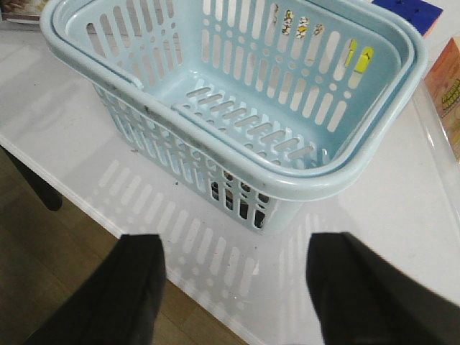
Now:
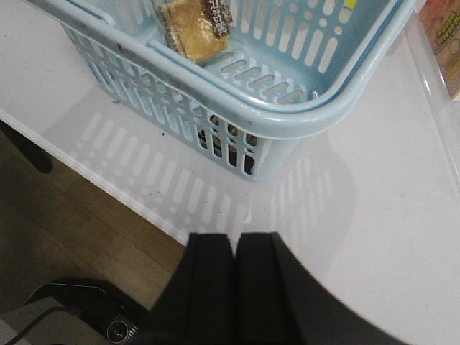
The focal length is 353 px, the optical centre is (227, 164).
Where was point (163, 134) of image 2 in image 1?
[177, 183]
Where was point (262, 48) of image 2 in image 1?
[275, 105]
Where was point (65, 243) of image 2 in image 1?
[66, 283]
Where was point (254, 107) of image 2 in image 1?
[268, 170]
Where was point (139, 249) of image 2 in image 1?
hidden
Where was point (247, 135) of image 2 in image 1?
[260, 194]
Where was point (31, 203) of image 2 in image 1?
[37, 240]
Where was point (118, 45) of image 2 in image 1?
[145, 107]
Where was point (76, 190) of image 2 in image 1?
[82, 228]
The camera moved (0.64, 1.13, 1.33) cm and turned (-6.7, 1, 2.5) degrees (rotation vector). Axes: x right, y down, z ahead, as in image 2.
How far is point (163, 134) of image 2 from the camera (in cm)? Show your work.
Same point in image 1: (177, 183)
Lens distortion: small
Corrected for the turn = (177, 183) rotated by (6.7, -1, -2.5) degrees = (171, 144)
Parallax in y = 144 - 134 = 10 px
Pixels from centre = 144 - 164 = -20 px
Depth = (focal length × move down - pixels from centre × move ahead) / parallax = (353 × 1.13 - (-20) × 1.33) / 10 = (398.89 - (-26.6)) / 10 = 425.49 / 10 = 42.5 cm
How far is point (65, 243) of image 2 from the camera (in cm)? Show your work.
Same point in image 1: (66, 283)
Lens distortion: small
Corrected for the turn = (66, 283) rotated by (6.7, -1, -2.5) degrees = (68, 246)
Parallax in x = 68 - 65 = 3 px, too small to triangulate
Depth ≈ 115.3 cm
